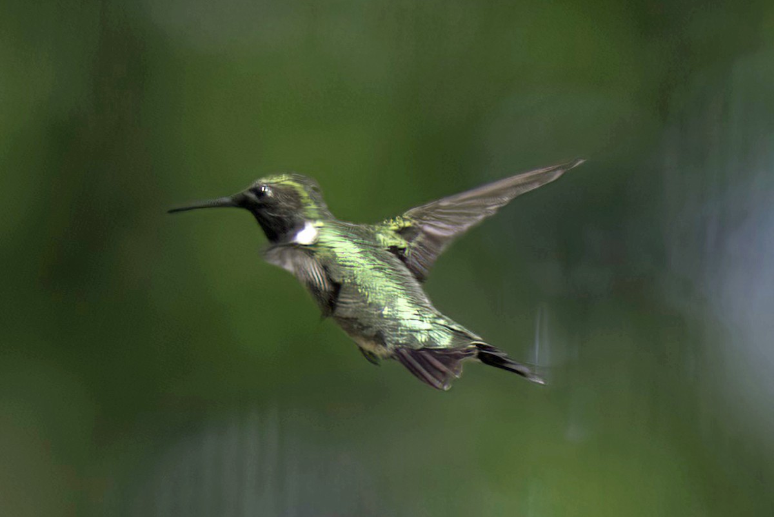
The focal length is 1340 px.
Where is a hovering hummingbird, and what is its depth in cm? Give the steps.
Position in the image: (382, 268)
Opposite edges: (175, 209), (543, 382)
Size in pixels = √((543 - 175)² + (382 - 209)²) = 407 px
Actual size ≈ 8.2 cm
Distance = focal length · actual size / size in pixels = 1340 · 8.2 / 407 = 27.0 cm
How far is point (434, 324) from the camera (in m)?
0.27
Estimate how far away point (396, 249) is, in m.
0.29
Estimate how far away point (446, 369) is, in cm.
23.3
